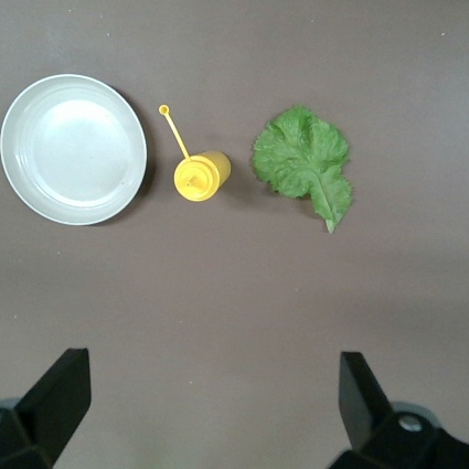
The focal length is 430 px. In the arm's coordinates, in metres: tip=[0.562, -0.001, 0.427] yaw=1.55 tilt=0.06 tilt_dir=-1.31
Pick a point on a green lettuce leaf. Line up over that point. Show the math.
Green lettuce leaf: at (301, 151)
Going straight down, the gripper lands at: (253, 208)
Offset right in the picture ~ 0.064 m
Offset up in the picture ~ 0.076 m
Picture right, in the arm's axes = (cos(yaw), sin(yaw)) = (cos(1.55), sin(1.55)) = (0.021, 1.000)
Picture up, in the arm's axes = (-sin(yaw), cos(yaw)) = (-1.000, 0.021)
Move = offset right * picture right + offset up * picture up = 0.064 * (0.021, 1.000) + 0.076 * (-1.000, 0.021) = (-0.075, 0.066) m
Goal = tip + move = (0.562, -0.001) + (-0.075, 0.066) = (0.487, 0.065) m
Length of the move = sqrt((-0.075)**2 + 0.066**2) = 0.100 m
Lined up before moving (within 0.02 m)? 0.100 >= 0.02, so no
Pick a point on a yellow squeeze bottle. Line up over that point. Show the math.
Yellow squeeze bottle: at (201, 173)
Going straight down, the gripper lands at: (253, 208)
Offset right in the picture ~ -0.047 m
Offset up in the picture ~ 0.056 m
Picture right, in the arm's axes = (cos(yaw), sin(yaw)) = (cos(1.55), sin(1.55)) = (0.021, 1.000)
Picture up, in the arm's axes = (-sin(yaw), cos(yaw)) = (-1.000, 0.021)
Move = offset right * picture right + offset up * picture up = -0.047 * (0.021, 1.000) + 0.056 * (-1.000, 0.021) = (-0.057, -0.046) m
Goal = tip + move = (0.562, -0.001) + (-0.057, -0.046) = (0.505, -0.047) m
Length of the move = sqrt((-0.057)**2 + (-0.046)**2) = 0.073 m
Lined up before moving (within 0.02 m)? 0.073 >= 0.02, so no
